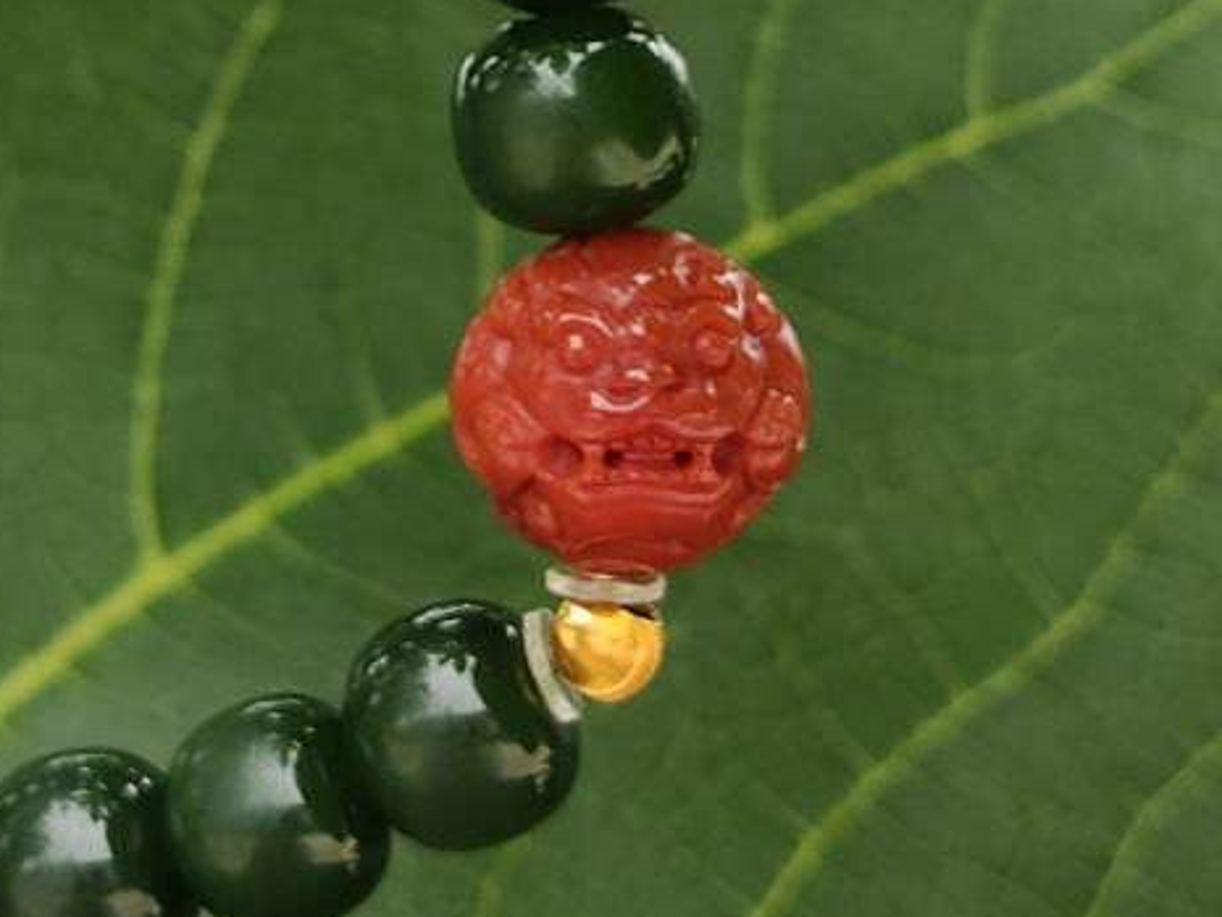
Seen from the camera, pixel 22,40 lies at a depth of 174 millimetres.
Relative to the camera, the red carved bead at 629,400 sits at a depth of 137 millimetres.
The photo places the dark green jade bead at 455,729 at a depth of 141 millimetres.
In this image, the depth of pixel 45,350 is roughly 170 millimetres.
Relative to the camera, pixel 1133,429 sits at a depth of 159 millimetres.
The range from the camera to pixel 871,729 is 159 millimetres.
